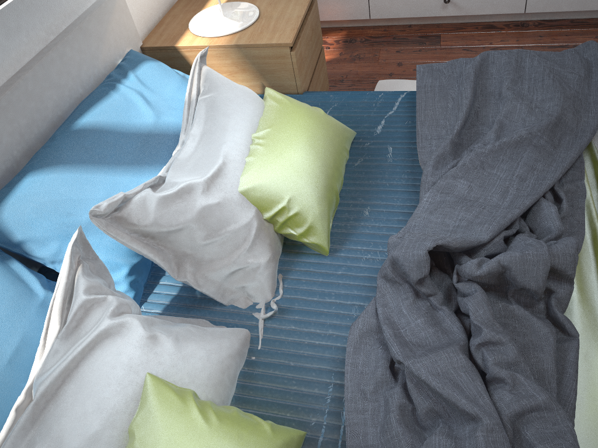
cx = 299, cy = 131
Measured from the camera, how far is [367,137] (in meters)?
1.64

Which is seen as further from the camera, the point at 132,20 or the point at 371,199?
the point at 132,20

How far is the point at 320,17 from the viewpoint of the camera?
111 inches

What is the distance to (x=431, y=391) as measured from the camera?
896 millimetres

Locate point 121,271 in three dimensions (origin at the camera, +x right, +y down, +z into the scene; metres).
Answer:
(-0.44, 0.34, 1.26)

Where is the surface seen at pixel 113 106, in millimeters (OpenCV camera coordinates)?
(-555, -75, 1521)

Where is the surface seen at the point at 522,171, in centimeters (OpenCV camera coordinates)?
(54, 10, 124)

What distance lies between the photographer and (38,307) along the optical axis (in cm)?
109

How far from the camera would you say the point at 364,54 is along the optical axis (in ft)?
8.56

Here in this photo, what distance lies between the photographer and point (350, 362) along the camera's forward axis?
1003mm

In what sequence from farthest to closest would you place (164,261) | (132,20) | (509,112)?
(132,20)
(509,112)
(164,261)

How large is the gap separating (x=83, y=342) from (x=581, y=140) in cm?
124

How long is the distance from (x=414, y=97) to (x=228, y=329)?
1016mm

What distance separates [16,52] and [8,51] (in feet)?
0.09

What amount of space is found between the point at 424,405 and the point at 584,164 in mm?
829

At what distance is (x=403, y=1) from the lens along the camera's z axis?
2662 mm

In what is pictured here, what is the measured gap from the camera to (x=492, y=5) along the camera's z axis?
2.58m

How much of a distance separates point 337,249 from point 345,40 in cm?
165

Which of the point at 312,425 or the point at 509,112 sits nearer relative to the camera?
the point at 312,425

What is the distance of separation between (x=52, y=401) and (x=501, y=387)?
0.78m

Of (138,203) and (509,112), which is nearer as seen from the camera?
(138,203)

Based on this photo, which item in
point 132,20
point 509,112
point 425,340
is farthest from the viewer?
point 132,20

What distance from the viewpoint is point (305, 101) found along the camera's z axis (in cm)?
185
